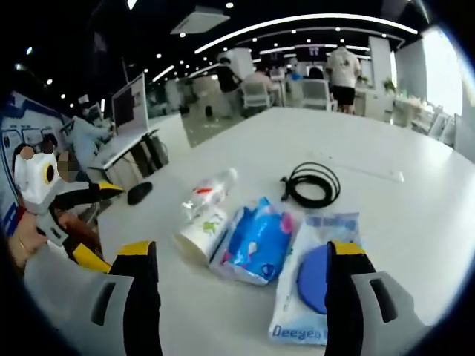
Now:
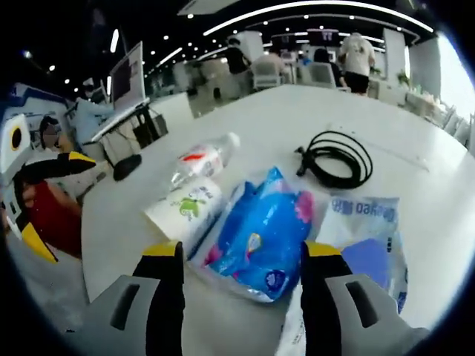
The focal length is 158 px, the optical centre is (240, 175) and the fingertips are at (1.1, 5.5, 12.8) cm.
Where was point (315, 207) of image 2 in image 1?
[294, 223]
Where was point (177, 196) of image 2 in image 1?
[200, 221]
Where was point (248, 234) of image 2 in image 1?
[248, 243]
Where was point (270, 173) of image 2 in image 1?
[261, 201]
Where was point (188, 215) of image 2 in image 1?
[209, 233]
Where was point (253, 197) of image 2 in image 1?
[250, 218]
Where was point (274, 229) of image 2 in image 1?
[265, 239]
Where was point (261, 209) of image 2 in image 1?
[256, 226]
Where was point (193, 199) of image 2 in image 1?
[211, 222]
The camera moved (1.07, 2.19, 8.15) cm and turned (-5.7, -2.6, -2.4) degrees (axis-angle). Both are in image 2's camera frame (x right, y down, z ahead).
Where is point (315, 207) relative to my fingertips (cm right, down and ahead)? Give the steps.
In image 1: (294, 223)
Lens distortion: too large to triangulate
Depth by eye ≈ 17.3 cm
Right of the camera ≈ 9.1 cm
Down from the camera ≈ 3.8 cm
Offset = (right, down, depth) - fingertips = (9.1, 3.8, 17.3) - (1.1, 5.5, 12.8) = (8.0, -1.7, 4.5) cm
Between the fingers? no
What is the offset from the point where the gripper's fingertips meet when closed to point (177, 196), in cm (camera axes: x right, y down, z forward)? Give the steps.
In image 1: (200, 221)
Lens distortion: small
Corrected for the turn = (200, 221) rotated by (5.7, 2.6, 2.4) degrees = (207, 202)
Shift in x = 207 - 177 = 30 px
Pixels from centre = 207 - 240 = -33 px
Depth = (focal length × move right - pixels from centre × move ahead) / shift = (158 × 1.07 - (-33) × 8.15) / 30 = (169.06 - (-268.95)) / 30 = 438.01 / 30 = 14.6 cm
Right of the camera ≈ -6.3 cm
Down from the camera ≈ 2.0 cm
Offset = (right, down, depth) - fingertips = (-6.3, 2.0, 14.6) - (1.1, 5.5, 12.8) = (-7.4, -3.5, 1.8) cm
Between the fingers? no
